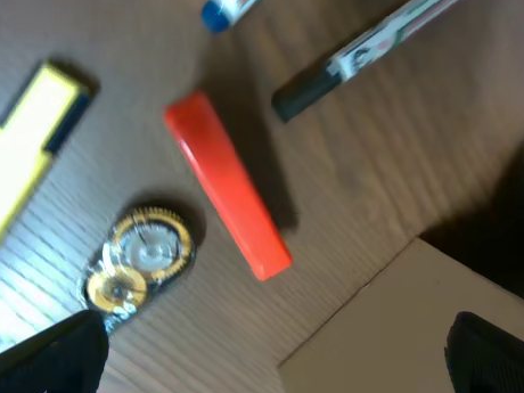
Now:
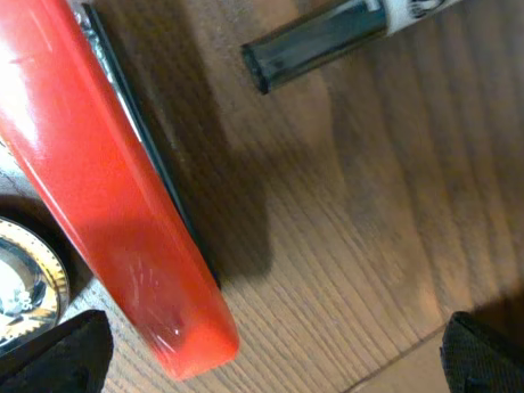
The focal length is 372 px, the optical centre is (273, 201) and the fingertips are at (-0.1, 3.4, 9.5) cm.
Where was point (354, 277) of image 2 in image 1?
[348, 220]
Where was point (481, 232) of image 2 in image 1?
[420, 181]
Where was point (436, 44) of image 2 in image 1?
[372, 80]
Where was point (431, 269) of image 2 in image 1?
[394, 208]
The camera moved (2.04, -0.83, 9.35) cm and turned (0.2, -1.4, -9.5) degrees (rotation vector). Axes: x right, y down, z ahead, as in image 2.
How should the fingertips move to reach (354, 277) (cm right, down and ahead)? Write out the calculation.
Match in image 1: (348, 220)
Lens distortion: small
Without the rotation = (348, 220) rotated by (-0.2, 1.4, 9.5) degrees = (353, 234)
Parallax in y = 234 - 277 = -43 px
Pixels from centre = 234 - 201 = 33 px
Depth = (focal length · move down - pixels from centre · move ahead) / parallax = (372 · (-0.83) - 33 · 9.35) / (-43) = (-308.76 - 308.55) / (-43) = -617.31 / (-43) = 14.4 cm
Right of the camera = (x - centre x) · depth / focal length = (354 - 273) · 14.4 / 372 = 3.1 cm
Down from the camera = (y - centre y) · depth / focal length = (277 - 201) · 14.4 / 372 = 2.9 cm
From the fingertips = (right, down, depth) - fingertips = (3.1, 2.9, 14.4) - (-0.1, 3.4, 9.5) = (3.2, -0.5, 4.9) cm
Between the fingers? no
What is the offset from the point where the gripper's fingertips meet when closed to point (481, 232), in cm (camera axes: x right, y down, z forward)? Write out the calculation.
Match in image 1: (420, 181)
Lens distortion: small
Without the rotation = (420, 181) rotated by (-0.2, 1.4, 9.5) degrees = (432, 208)
Parallax in x = 432 - 481 = -49 px
Pixels from centre = 432 - 273 = 159 px
Depth = (focal length · move right - pixels from centre · move ahead) / parallax = (372 · 2.04 - 159 · 9.35) / (-49) = (758.88 - 1486.65) / (-49) = -727.77 / (-49) = 14.9 cm
Right of the camera = (x - centre x) · depth / focal length = (481 - 273) · 14.9 / 372 = 8.3 cm
Down from the camera = (y - centre y) · depth / focal length = (232 - 201) · 14.9 / 372 = 1.2 cm
From the fingertips = (right, down, depth) - fingertips = (8.3, 1.2, 14.9) - (-0.1, 3.4, 9.5) = (8.4, -2.2, 5.4) cm
Between the fingers? no
